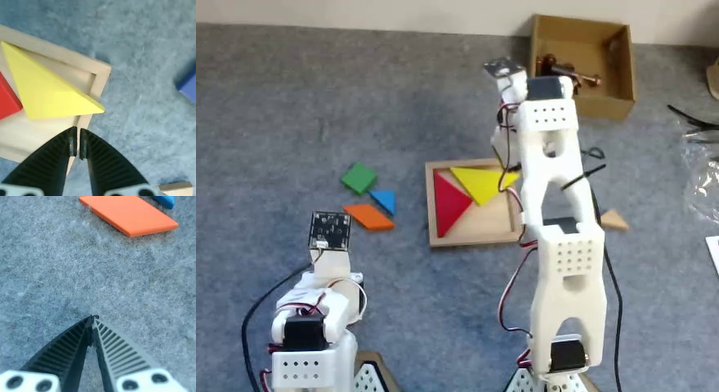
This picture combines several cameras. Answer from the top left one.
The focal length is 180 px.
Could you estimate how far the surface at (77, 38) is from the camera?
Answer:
149 millimeters
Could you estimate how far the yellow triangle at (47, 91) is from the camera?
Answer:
152 millimeters
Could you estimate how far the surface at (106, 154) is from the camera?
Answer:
100 millimeters
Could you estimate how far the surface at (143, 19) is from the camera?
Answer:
146 millimeters
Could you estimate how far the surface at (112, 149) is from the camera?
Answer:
104 millimeters
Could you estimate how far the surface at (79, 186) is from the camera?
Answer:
204 millimeters
